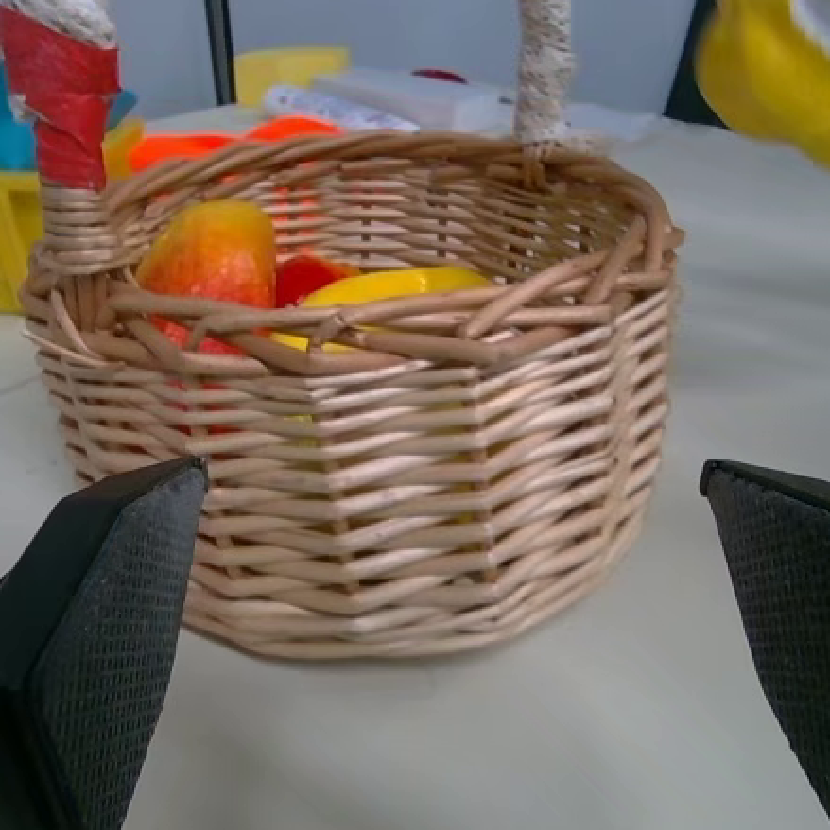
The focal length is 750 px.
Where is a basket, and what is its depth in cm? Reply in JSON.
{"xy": [433, 475], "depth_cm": 17.4}
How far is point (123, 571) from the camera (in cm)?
7.4
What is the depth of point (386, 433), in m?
0.169
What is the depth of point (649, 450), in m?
0.218
